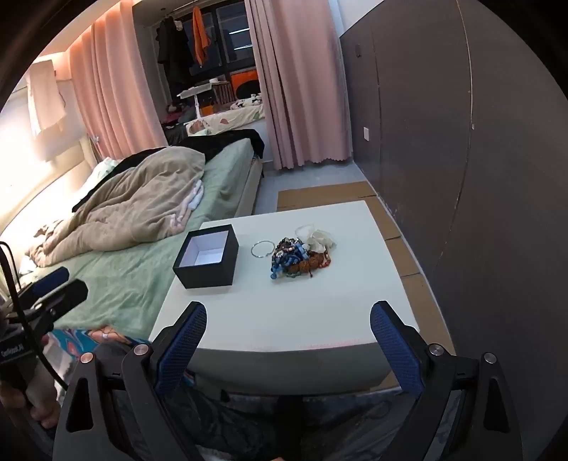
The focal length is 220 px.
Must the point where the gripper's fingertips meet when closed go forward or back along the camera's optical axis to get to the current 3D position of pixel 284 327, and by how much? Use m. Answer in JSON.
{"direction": "forward", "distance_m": 0.179}

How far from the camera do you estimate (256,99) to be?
1.583 meters

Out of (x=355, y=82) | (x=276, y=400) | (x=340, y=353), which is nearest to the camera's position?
(x=340, y=353)

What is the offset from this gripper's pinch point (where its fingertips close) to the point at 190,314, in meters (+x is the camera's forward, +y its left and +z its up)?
(-0.034, 0.048, 0.002)

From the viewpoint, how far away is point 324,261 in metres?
0.397

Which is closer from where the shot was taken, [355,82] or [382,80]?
[382,80]

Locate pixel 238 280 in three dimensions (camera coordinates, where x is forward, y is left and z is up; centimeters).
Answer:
(40.1, 9.2, -6.9)

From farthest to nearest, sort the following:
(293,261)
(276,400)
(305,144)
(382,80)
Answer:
(305,144) > (382,80) > (276,400) > (293,261)

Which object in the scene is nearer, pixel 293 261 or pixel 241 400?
pixel 293 261

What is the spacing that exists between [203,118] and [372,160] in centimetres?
150.4

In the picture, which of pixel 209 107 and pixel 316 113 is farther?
pixel 209 107

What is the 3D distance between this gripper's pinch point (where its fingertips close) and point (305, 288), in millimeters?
236

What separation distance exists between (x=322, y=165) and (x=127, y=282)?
1837mm

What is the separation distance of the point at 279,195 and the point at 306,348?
55.32 inches

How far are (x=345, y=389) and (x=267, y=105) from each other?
71.36 inches

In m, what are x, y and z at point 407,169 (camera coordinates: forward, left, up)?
(0.866, -0.561, 0.348)

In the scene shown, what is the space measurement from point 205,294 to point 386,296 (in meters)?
0.318

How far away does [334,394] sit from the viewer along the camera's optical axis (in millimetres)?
552

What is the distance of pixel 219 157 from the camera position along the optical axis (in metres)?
1.138

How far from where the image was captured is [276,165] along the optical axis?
1.818 m

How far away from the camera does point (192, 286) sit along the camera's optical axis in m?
0.397

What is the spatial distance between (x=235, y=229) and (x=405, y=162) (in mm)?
839

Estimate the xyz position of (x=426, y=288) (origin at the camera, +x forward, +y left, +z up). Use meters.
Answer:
(0.771, -0.583, -0.187)

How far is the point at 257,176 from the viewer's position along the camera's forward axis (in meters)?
1.579

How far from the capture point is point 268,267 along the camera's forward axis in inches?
16.34

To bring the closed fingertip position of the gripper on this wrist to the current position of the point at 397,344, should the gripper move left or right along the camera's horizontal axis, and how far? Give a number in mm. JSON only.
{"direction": "right", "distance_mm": 45}

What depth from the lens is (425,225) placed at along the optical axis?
0.784m
